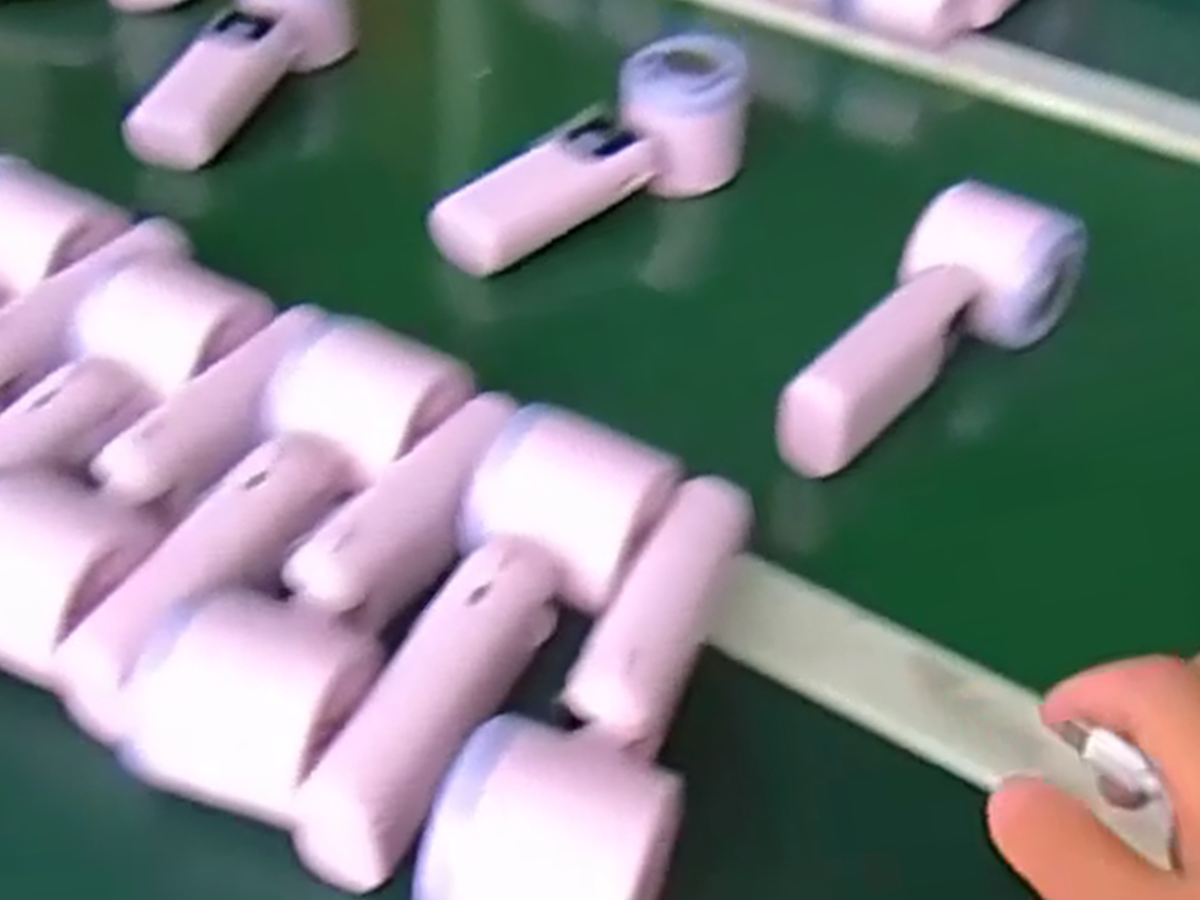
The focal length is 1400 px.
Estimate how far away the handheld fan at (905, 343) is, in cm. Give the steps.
Endpoints: (1040, 203), (824, 478)
True span ≈ 13.8 cm
Span in pixels = √((1040 - 824)² + (478 - 203)²) = 350 px
Distance from the camera = focal length × true span / span in pixels = 1400 × 13.8 / 350 = 55.2 cm
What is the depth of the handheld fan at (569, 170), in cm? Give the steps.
Endpoints: (428, 214), (749, 91)
True span ≈ 15.9 cm
Span in pixels = √((749 - 428)² + (214 - 91)²) = 344 px
Distance from the camera = focal length × true span / span in pixels = 1400 × 15.9 / 344 = 64.7 cm
